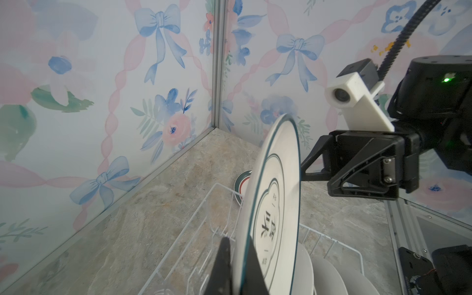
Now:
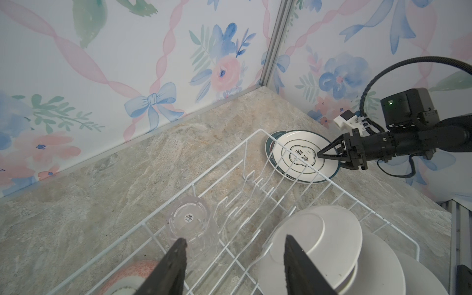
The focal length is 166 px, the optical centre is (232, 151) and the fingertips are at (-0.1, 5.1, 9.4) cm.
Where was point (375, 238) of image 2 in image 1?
[326, 263]
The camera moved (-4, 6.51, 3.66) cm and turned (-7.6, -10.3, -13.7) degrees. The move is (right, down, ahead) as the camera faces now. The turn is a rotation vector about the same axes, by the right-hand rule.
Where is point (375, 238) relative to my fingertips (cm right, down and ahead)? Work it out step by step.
In image 1: (326, 263)
Lens distortion: small
With the camera's turn undone = (326, 263) rotated by (7.6, 10.3, 13.7) degrees = (330, 265)
Shift in x = 330 - 375 = -45 px
Pixels from centre = 330 - 232 = 98 px
Depth = (focal length * move right - pixels from centre * move ahead) / shift = (166 * (-4) - 98 * 3.66) / (-45) = (-664 - 358.68) / (-45) = -1022.68 / (-45) = 22.7 cm
Right of the camera ≈ 19.7 cm
Down from the camera ≈ 11.2 cm
Offset = (right, down, depth) - fingertips = (19.7, 11.2, 22.7) - (-0.1, 5.1, 9.4) = (19.8, 6.1, 13.3) cm
Would closing now pinch that exact spot? no
